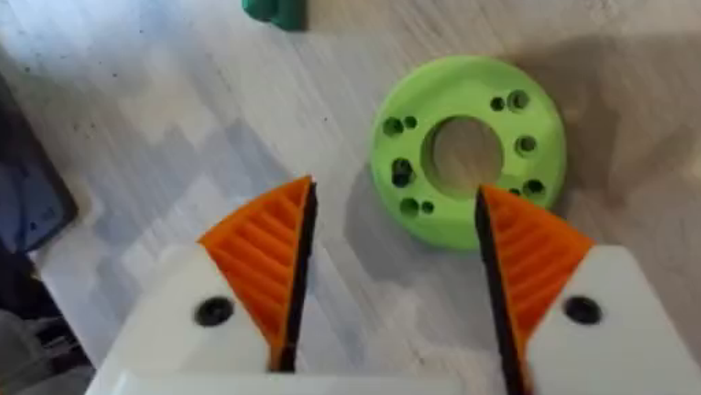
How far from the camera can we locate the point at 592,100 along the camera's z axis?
0.211m

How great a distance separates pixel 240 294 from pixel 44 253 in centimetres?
27.8

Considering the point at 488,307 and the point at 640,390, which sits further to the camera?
the point at 488,307

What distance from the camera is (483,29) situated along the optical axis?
0.223 m

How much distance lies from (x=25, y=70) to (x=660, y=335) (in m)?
0.383

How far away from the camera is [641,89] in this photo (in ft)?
0.665

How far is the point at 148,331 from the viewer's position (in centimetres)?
14.5

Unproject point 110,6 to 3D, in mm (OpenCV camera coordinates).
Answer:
(-140, -112, 303)

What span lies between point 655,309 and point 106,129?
0.313 metres

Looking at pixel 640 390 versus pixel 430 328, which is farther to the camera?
pixel 430 328

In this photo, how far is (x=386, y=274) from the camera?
26.9cm

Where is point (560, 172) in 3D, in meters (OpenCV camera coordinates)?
(0.088, -0.011, 0.205)

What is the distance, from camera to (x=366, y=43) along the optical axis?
246 millimetres

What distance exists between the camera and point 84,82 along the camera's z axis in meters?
0.324

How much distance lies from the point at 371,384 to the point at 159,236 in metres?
0.249

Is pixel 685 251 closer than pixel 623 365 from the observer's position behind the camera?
No

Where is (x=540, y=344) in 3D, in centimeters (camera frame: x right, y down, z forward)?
(5.2, 4.1, 13.6)

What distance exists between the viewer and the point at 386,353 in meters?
0.280

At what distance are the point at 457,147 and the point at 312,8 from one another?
101mm

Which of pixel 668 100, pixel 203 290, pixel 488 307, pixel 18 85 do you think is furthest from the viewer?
pixel 18 85

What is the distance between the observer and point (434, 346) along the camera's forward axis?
268 millimetres

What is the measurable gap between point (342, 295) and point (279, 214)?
11.0 cm

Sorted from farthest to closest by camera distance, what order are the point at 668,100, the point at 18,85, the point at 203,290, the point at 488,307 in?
the point at 18,85, the point at 488,307, the point at 668,100, the point at 203,290
